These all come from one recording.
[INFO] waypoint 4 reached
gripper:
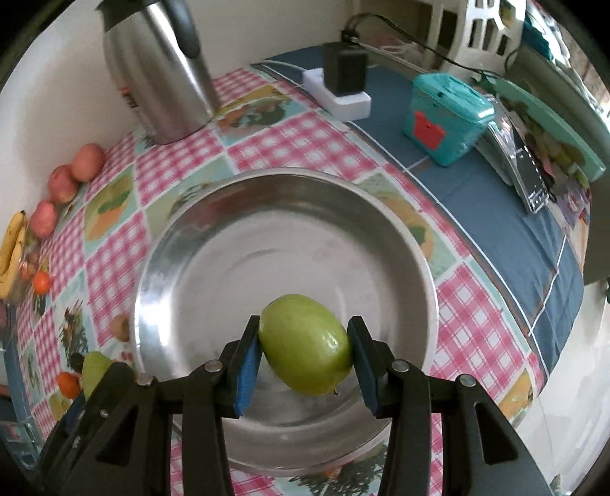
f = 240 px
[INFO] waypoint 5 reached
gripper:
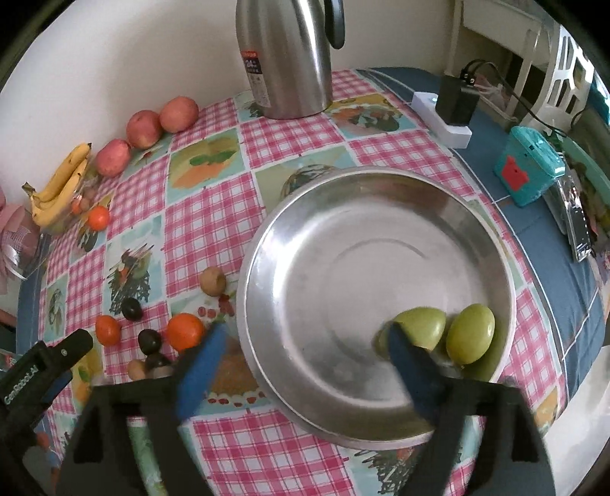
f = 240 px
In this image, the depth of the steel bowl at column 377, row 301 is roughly 18.9 centimetres.
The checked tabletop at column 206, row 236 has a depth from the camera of 23.4 centimetres.
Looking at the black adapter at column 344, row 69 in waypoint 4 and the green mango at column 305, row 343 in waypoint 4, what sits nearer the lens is the green mango.
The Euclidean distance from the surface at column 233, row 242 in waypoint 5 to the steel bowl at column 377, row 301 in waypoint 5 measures 14.8 centimetres.
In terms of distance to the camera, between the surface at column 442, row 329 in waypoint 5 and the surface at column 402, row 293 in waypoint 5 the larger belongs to the surface at column 402, row 293 in waypoint 5.
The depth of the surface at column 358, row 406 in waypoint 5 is 15.4 centimetres.
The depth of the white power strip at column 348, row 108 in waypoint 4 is 23.1 centimetres.
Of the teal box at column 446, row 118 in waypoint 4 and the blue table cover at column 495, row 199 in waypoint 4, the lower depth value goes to the teal box.
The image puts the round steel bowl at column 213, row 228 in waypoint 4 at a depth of 19.9 centimetres.
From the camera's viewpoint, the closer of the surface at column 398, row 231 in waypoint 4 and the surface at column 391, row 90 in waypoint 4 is the surface at column 398, row 231 in waypoint 4.
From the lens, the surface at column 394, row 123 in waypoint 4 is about 24.3 centimetres away.
